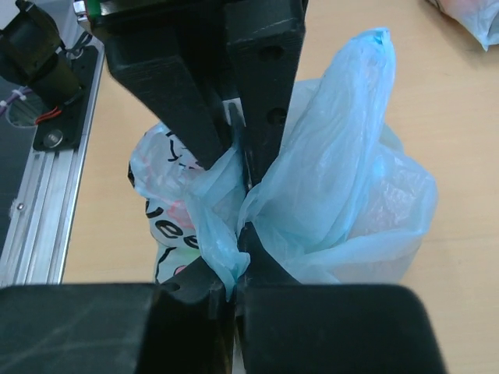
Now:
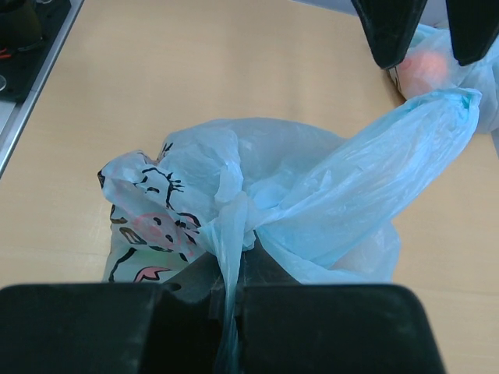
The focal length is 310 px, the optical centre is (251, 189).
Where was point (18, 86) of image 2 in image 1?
[71, 134]
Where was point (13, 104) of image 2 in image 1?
[72, 151]
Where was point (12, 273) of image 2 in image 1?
hidden
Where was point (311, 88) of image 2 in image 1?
[335, 46]
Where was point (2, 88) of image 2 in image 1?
[60, 140]
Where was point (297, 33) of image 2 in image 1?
out of view
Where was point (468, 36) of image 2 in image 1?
out of view
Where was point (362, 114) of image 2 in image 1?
[400, 54]
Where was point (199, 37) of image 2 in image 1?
hidden
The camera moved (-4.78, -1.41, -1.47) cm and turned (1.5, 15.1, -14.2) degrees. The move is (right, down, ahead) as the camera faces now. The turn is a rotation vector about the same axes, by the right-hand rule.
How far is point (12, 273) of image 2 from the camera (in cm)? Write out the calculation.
In image 1: hidden, so can't triangulate
Depth by eye ≈ 30.6 cm
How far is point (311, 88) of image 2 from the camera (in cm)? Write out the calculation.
In image 1: (335, 46)
Lens distortion: small
Corrected for the turn = (335, 46) rotated by (-1.5, -15.1, 14.2) degrees = (281, 76)
Disparity in x = 281 - 311 = -30 px
Pixels from centre = 281 - 251 = 30 px
Depth = (focal length × move right - pixels from centre × move ahead) / disparity = (310 × (-4.78) - 30 × (-1.47)) / (-30) = (-1481.8 - (-44.1)) / (-30) = -1437.7 / (-30) = 47.9 cm
